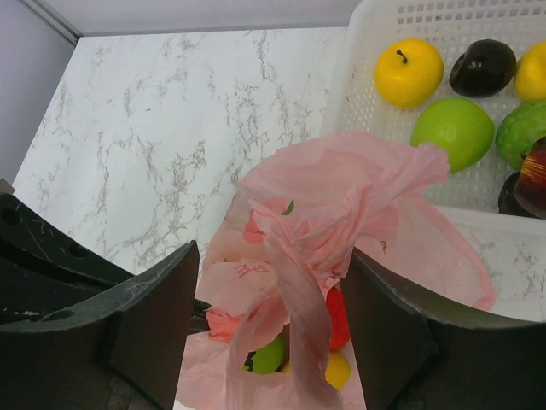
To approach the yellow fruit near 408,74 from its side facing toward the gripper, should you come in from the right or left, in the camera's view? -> left
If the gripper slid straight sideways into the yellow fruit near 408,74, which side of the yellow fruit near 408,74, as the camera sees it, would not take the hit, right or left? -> right
